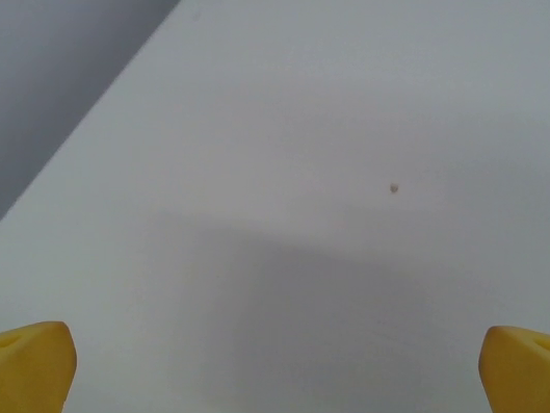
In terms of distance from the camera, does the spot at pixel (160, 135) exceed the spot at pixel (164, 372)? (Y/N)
Y
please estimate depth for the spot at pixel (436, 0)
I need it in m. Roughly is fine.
0.29m
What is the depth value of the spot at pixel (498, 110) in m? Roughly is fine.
0.22m
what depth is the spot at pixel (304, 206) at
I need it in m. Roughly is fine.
0.22m
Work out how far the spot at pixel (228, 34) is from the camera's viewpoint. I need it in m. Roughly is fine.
0.32m
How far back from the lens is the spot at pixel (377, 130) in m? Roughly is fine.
0.23m
